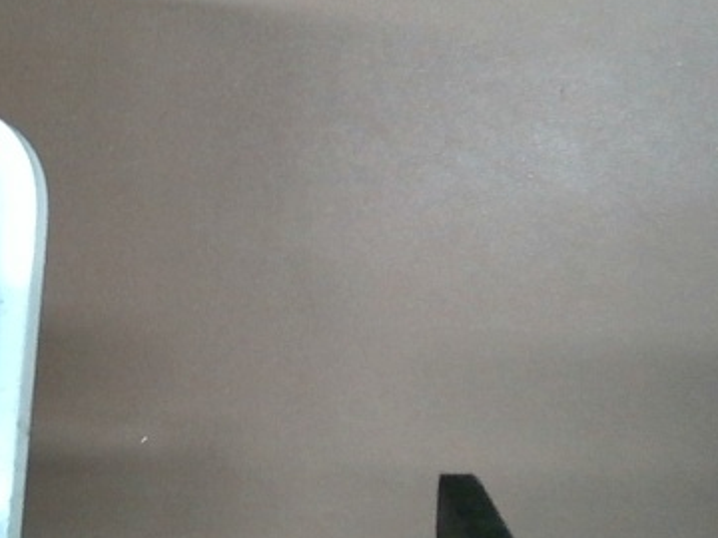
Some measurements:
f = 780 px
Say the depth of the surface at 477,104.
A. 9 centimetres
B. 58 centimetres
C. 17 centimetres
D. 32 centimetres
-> D
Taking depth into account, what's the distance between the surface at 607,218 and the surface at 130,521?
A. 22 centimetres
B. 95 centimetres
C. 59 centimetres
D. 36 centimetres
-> A
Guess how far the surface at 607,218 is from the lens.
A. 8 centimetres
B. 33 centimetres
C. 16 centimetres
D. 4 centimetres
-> B
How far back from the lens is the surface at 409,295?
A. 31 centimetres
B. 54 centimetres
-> A
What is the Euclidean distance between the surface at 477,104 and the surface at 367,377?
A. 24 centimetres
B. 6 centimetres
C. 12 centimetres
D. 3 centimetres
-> C
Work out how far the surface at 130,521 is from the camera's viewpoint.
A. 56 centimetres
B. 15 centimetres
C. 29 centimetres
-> C
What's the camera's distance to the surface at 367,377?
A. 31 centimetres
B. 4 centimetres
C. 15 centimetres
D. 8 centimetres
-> A
